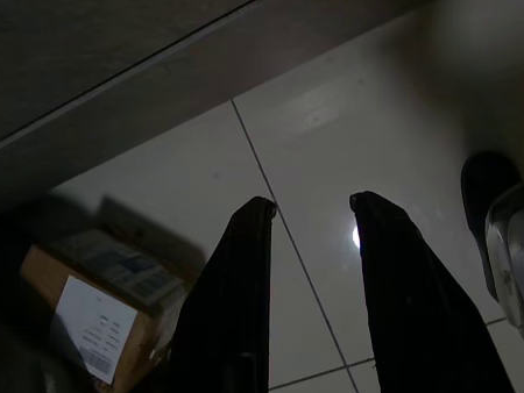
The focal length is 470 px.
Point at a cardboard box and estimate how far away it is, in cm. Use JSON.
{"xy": [66, 270], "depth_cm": 59.0}
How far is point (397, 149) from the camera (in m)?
0.661
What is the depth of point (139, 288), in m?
0.613
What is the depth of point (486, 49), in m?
0.621
